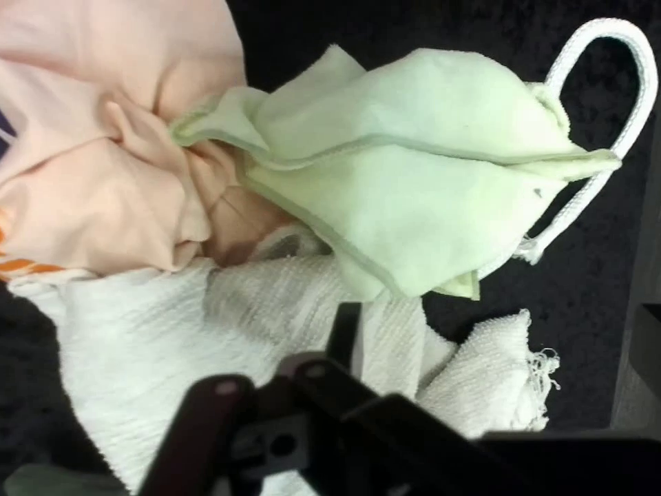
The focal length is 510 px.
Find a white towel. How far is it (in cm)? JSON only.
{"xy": [147, 337], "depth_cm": 22.6}
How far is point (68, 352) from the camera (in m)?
0.232
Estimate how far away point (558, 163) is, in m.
0.274
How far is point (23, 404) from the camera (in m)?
0.302
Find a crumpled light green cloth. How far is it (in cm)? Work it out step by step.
Pixel: (402, 186)
Edges: (318, 235), (477, 53)
Apparent span = √((477 − 318)² + (235 − 53)²) = 242 px
True span ≈ 12.6 cm
Distance = focal length × true span / apparent span = 510 × 12.6 / 242 = 26.6 cm
